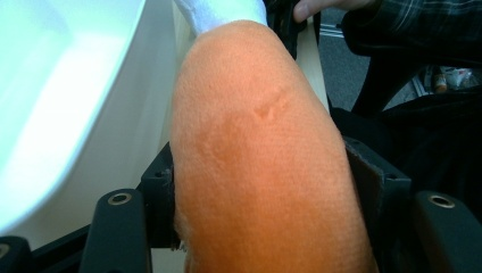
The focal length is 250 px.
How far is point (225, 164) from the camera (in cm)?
6.9
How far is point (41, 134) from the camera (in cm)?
24.1
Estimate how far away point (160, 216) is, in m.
0.072
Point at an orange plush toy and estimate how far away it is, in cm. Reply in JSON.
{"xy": [262, 158], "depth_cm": 6.9}
